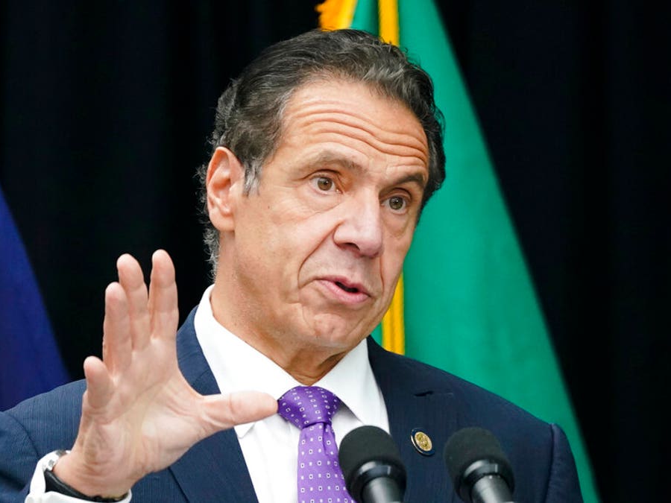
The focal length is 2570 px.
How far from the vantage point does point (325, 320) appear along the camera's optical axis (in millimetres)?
4989

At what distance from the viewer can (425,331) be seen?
6.65 m

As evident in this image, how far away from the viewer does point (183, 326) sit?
531cm

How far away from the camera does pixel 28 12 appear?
21.0ft

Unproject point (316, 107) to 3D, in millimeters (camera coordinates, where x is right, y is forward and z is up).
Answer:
(-39, 5219, 293)

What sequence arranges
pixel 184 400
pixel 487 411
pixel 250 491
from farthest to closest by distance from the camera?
pixel 487 411 > pixel 250 491 > pixel 184 400

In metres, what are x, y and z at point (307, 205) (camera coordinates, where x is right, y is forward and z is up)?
(-0.06, 5.06, 0.09)

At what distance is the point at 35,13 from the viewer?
6399mm

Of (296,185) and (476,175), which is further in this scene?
(476,175)

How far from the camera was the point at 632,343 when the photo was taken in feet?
21.8

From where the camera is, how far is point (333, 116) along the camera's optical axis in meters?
5.18

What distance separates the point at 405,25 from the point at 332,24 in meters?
0.25

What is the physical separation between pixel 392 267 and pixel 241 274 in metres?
0.31

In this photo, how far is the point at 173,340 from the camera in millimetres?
3897

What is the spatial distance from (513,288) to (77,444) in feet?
9.80

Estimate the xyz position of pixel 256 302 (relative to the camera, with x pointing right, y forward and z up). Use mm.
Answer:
(-158, 5147, -102)

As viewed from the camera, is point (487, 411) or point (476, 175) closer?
point (487, 411)

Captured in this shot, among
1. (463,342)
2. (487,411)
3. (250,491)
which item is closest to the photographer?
(250,491)

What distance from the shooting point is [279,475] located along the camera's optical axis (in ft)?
15.8

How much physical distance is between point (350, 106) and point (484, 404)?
0.76m

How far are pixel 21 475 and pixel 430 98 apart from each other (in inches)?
57.9

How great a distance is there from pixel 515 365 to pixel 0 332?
139 centimetres

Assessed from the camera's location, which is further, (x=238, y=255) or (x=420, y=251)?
(x=420, y=251)
